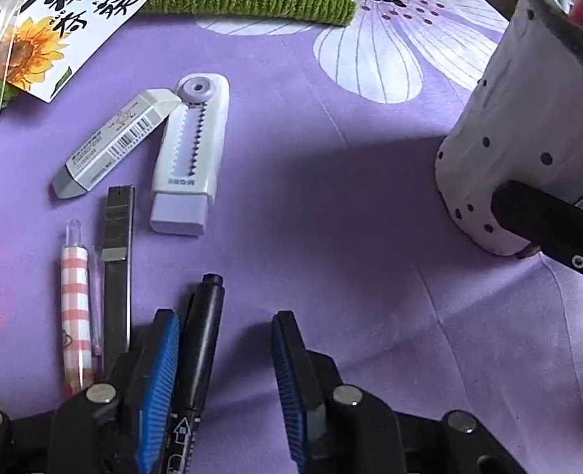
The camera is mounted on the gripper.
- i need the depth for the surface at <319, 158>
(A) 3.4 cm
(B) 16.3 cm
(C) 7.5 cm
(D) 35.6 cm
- (B)
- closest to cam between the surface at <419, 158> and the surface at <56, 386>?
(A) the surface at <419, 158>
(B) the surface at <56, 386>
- (B)
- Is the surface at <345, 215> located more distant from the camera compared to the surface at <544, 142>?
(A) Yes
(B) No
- (A)
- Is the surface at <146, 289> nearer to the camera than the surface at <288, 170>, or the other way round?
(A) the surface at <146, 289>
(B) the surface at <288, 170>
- (A)
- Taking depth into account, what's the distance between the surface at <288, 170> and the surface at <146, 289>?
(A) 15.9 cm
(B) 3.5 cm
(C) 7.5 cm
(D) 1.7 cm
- (C)
